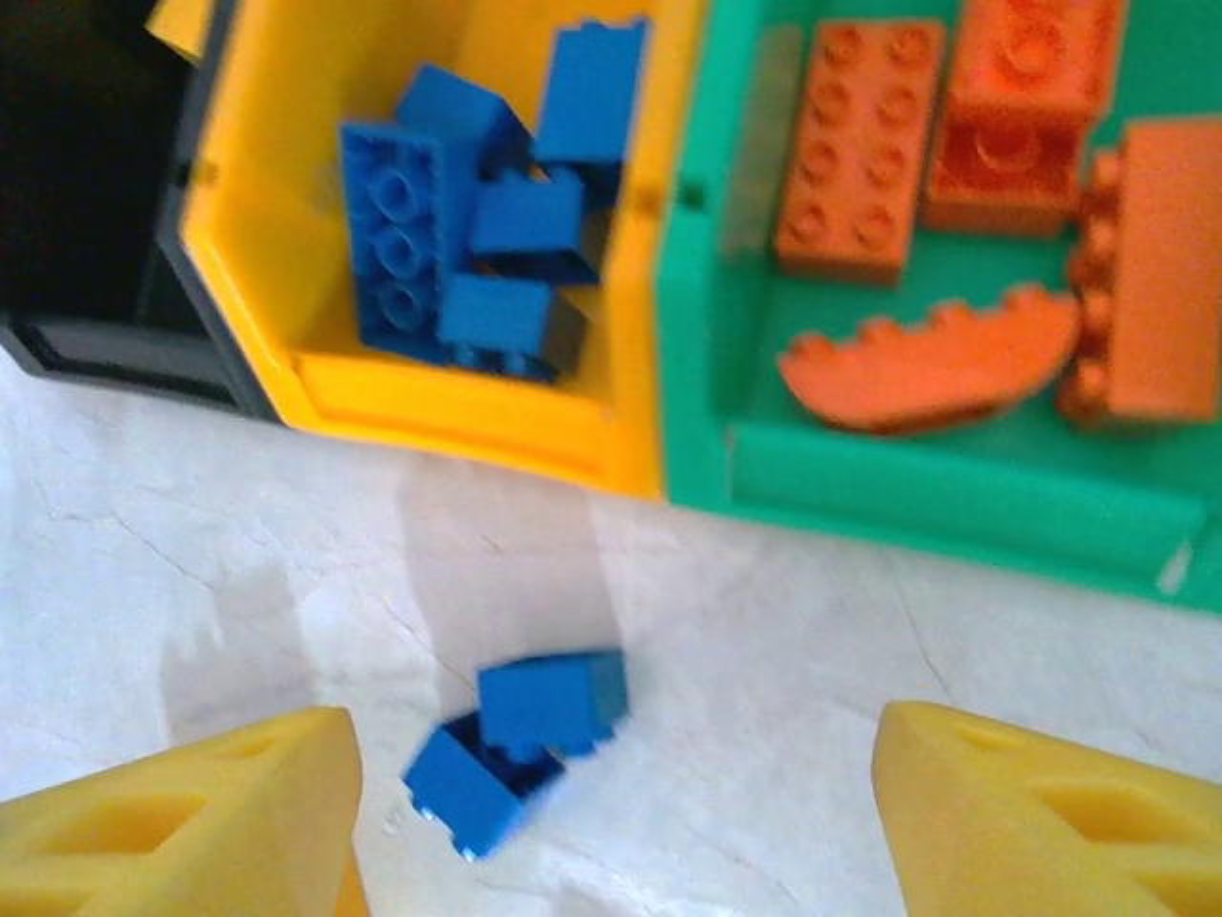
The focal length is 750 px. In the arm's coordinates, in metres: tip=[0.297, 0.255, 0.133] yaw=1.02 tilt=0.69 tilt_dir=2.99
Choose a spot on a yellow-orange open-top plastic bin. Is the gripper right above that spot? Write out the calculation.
Yellow-orange open-top plastic bin: pixel (459, 411)
Spot straight below the gripper: (746, 658)
Gap right in the picture ≈ -0.065 m
Gap up in the picture ≈ 0.064 m
Picture right, in the arm's axes = (cos(yaw), sin(yaw)) = (cos(1.02), sin(1.02)) = (0.523, 0.852)
Picture up, in the arm's axes = (-sin(yaw), cos(yaw)) = (-0.852, 0.523)
Move = gap right × picture right + gap up × picture up = -0.065 × (0.523, 0.852) + 0.064 × (-0.852, 0.523) = (-0.089, -0.022) m
New position = tip + move = (0.297, 0.255) + (-0.089, -0.022) = (0.208, 0.233) m
Distance to move = √((-0.089)² + (-0.022)²) = 0.092 m
Lined up (within 0.02 m)? 0.092 ≥ 0.02, so no
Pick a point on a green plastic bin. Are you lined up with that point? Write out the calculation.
Green plastic bin: pixel (917, 478)
Spot straight below the gripper: (746, 658)
Gap right in the picture ≈ 0.043 m
Gap up in the picture ≈ 0.041 m
Picture right, in the arm's axes = (cos(yaw), sin(yaw)) = (cos(1.02), sin(1.02)) = (0.523, 0.852)
Picture up, in the arm's axes = (-sin(yaw), cos(yaw)) = (-0.852, 0.523)
Move = gap right × picture right + gap up × picture up = 0.043 × (0.523, 0.852) + 0.041 × (-0.852, 0.523) = (-0.012, 0.058) m
New position = tip + move = (0.297, 0.255) + (-0.012, 0.058) = (0.285, 0.313) m
Distance to move = √((-0.012)² + 0.058²) = 0.059 m
Lined up (within 0.02 m)? 0.059 ≥ 0.02, so no
